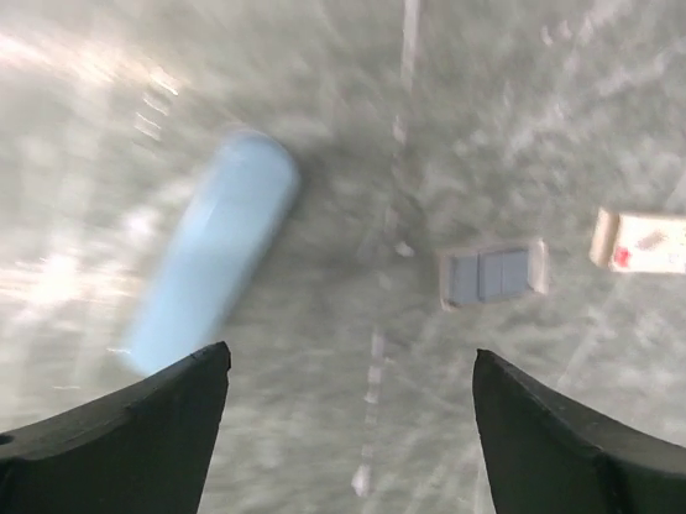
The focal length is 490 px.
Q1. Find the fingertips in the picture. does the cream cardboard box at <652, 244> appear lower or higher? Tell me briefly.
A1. In the picture, the cream cardboard box at <652, 244> appears higher than the fingertips.

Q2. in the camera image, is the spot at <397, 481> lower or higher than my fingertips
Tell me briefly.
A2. In the camera image, the spot at <397, 481> appears lower than the fingertips.

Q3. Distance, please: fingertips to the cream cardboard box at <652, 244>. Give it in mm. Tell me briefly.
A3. Approximately 207 millimeters.

